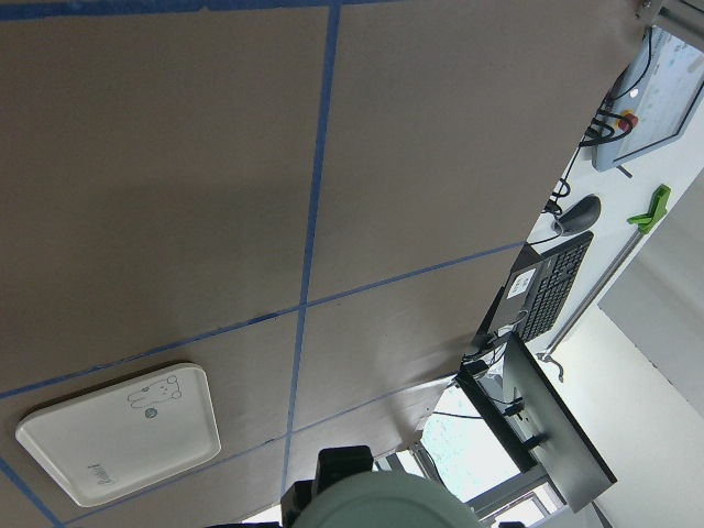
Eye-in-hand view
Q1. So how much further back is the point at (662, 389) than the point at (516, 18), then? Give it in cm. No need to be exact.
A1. Around 163 cm

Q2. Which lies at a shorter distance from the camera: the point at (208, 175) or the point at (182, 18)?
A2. The point at (182, 18)

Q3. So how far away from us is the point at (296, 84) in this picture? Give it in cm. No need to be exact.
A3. Around 44 cm

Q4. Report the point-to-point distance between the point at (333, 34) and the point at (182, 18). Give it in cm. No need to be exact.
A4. Around 12 cm

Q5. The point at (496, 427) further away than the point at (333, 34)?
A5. Yes

